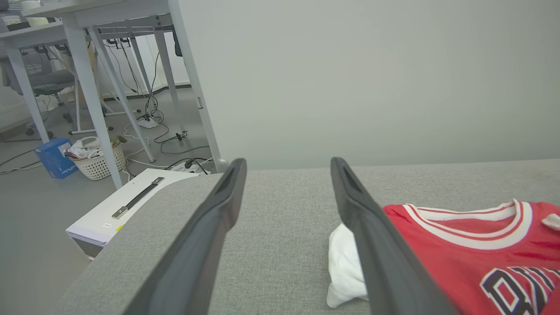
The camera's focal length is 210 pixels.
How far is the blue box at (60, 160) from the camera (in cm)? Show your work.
Actual size ≈ 21.3 cm
Edge pixels: (49, 141), (69, 175)
Size in pixels = √((69 − 49)² + (175 − 141)²) = 39 px
Depth = focal length × actual size / size in pixels = 210 × 21.3 / 39 = 114.7 cm
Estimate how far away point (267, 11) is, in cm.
47.2
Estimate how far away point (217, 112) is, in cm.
62.3
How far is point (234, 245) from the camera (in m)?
0.274
